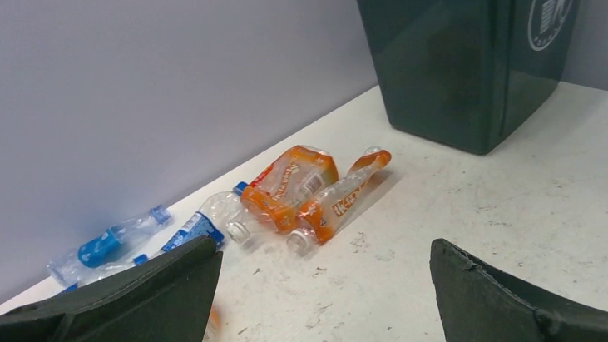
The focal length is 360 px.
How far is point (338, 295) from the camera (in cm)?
45.3
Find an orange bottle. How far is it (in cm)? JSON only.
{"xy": [301, 171], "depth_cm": 56.1}
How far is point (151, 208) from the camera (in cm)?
67.9
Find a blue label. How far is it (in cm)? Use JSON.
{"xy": [93, 252], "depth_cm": 57.5}
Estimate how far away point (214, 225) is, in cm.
54.8
